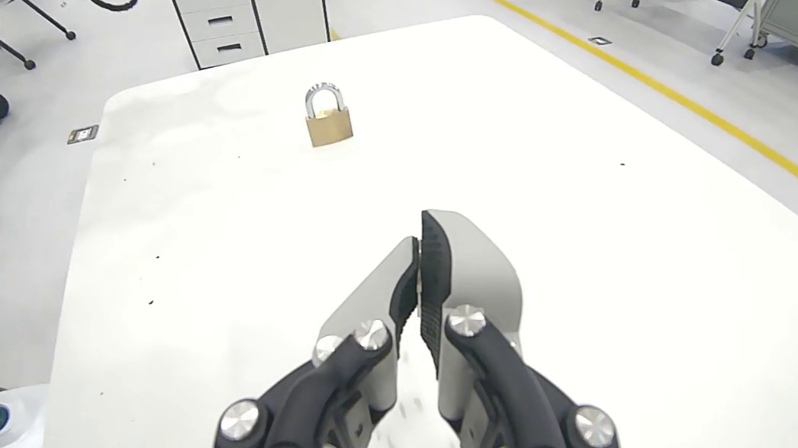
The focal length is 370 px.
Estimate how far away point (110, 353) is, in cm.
24.2
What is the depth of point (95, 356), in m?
0.24
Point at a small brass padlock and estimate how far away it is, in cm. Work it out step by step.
Location: (326, 126)
Edges: (306, 117), (347, 108)
Size in pixels = sqrt((347 - 306)^2 + (117 - 108)^2) = 42 px
True size: about 4.2 cm
Depth = focal length * true size / size in pixels = 370 * 4.2 / 42 = 37.0 cm
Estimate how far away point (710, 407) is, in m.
0.20
